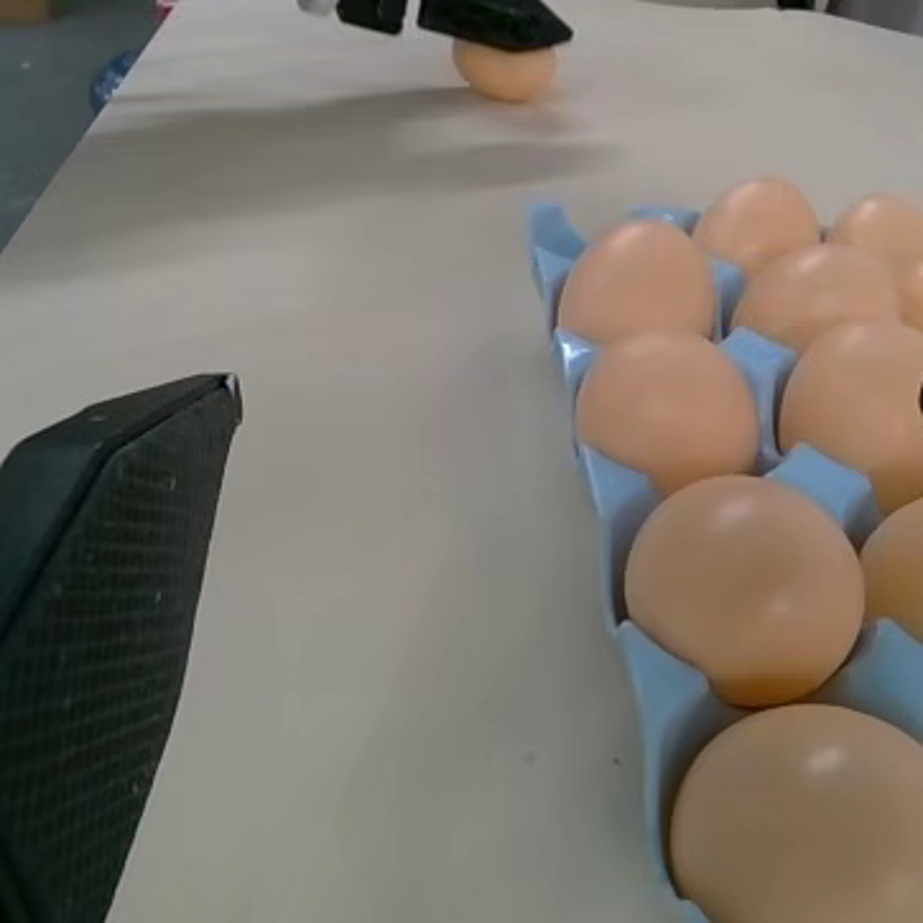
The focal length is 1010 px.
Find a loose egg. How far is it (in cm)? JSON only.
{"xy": [506, 70], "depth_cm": 48.4}
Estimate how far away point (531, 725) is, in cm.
20.9
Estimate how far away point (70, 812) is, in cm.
6.5
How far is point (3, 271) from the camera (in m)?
0.336
